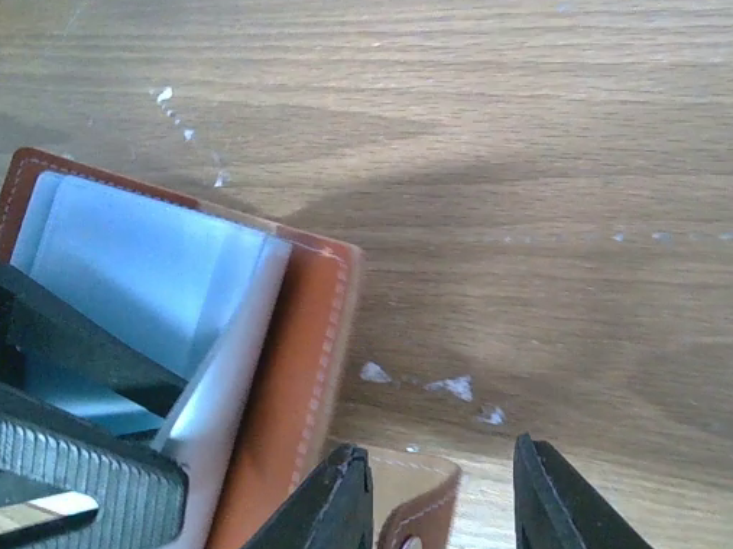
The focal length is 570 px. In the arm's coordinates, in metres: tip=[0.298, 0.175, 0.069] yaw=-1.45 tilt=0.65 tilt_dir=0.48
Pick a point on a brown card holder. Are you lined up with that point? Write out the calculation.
Brown card holder: at (286, 366)
Going straight down, the gripper lands at: (500, 433)
Offset right in the image ≈ -0.043 m
Offset up in the image ≈ 0.018 m
Image right, in the arm's axes = (cos(yaw), sin(yaw)) = (cos(-1.45), sin(-1.45)) = (0.121, -0.993)
Image up, in the arm's axes = (-sin(yaw), cos(yaw)) = (0.993, 0.121)
Move = offset right × image right + offset up × image up = -0.043 × (0.121, -0.993) + 0.018 × (0.993, 0.121) = (0.013, 0.045) m
New position = tip + move = (0.298, 0.175) + (0.013, 0.045) = (0.311, 0.220) m
Distance to move = √(0.013² + 0.045²) = 0.047 m
Lined up (within 0.02 m)? 0.047 ≥ 0.02, so no
